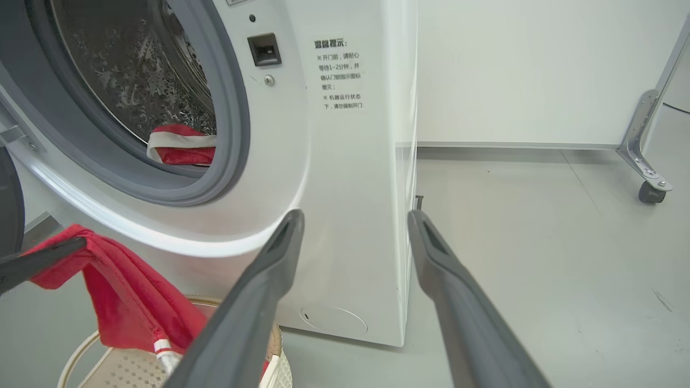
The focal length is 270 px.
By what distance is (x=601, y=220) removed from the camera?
1.844ft

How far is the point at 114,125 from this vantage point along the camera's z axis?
362mm

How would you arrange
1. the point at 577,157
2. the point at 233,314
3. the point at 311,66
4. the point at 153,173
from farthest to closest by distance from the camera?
the point at 577,157
the point at 153,173
the point at 311,66
the point at 233,314

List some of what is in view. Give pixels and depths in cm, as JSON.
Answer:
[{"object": "steel drum", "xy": [134, 69], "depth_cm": 47.6}]

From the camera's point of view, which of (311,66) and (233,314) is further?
(311,66)

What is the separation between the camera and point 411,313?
458mm

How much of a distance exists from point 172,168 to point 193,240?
4.17 inches

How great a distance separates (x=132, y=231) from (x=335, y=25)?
40.6 cm

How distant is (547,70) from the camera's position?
23.94 inches

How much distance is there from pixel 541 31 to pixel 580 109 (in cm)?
23.0

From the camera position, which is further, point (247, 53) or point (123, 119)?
point (123, 119)

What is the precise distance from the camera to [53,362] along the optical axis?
472 mm

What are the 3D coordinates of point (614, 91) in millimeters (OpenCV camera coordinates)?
(646, -244, 598)

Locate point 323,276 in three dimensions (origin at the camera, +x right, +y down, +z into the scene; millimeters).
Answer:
(-24, 98, 315)

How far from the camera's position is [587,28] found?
53.9cm

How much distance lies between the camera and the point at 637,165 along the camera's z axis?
61.5cm

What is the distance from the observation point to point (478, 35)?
1.962 feet

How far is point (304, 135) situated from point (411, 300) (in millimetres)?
387
